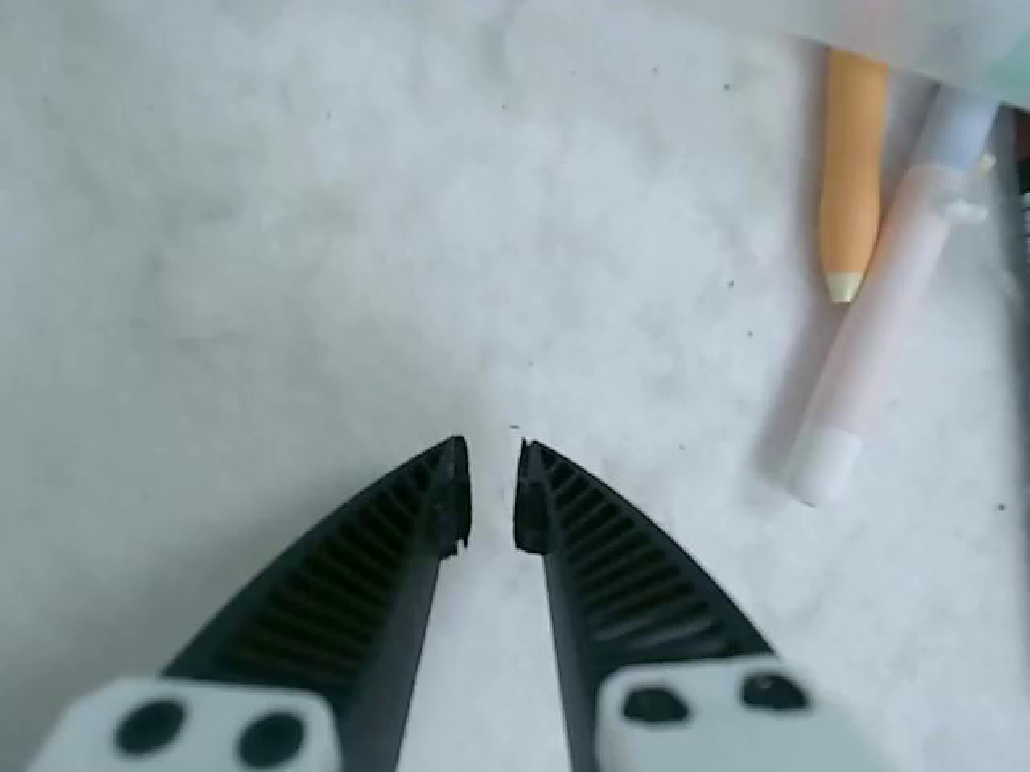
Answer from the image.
1. How much jaw opening does the pencil require? (Unit: centimetres) Leave out the unit.
1.4
2. How long is it, the pencil? (Unit: centimetres) Leave out the unit.
6.2
3. Please tell me the depth of the pencil as seen from the camera. (Unit: centimetres) Leave out the unit.
18.3
